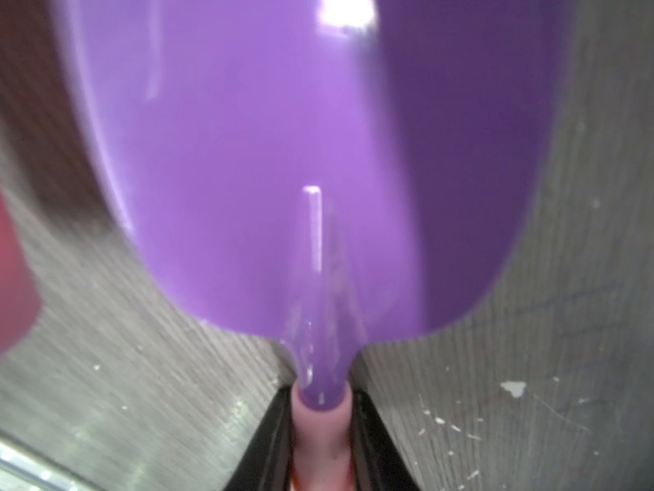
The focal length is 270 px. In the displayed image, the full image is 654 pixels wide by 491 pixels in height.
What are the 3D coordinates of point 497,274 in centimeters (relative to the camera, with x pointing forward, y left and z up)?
(6.6, -4.1, -0.7)

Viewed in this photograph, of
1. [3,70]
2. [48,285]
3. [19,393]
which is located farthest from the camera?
[19,393]

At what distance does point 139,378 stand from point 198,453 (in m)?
0.050

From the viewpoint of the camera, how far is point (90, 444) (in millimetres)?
112

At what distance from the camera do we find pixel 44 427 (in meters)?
0.105

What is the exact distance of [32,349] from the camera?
82mm

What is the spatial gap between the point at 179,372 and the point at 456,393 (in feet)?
0.301

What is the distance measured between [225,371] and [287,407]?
0.074 feet

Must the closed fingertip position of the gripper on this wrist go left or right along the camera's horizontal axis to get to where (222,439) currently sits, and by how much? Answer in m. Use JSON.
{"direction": "left", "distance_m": 0.043}

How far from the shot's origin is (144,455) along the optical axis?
117 mm

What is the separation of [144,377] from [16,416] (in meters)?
0.061

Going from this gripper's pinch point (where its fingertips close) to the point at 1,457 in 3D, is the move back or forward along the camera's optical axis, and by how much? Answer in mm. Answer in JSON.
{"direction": "forward", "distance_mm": 23}

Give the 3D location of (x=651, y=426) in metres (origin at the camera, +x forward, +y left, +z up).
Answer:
(0.103, -0.122, -0.064)

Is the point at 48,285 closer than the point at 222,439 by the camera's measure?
Yes

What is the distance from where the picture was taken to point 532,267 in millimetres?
66

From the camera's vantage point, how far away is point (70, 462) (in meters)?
0.121

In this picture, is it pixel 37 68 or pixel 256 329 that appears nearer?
pixel 37 68

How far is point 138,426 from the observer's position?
0.105 m

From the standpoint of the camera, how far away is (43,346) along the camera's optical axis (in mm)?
81

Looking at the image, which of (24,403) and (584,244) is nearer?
(584,244)

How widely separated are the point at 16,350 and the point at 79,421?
3.8cm

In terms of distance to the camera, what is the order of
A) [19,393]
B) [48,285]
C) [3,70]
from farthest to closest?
[19,393] > [48,285] > [3,70]

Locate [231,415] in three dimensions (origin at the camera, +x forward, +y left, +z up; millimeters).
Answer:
(101, 35, -58)

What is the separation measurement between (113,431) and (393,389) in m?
0.109

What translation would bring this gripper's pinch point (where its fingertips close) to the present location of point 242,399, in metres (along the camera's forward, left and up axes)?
(0.001, 0.030, 0.001)

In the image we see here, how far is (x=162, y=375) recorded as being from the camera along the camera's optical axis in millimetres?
89

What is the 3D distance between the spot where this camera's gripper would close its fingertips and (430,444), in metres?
0.051
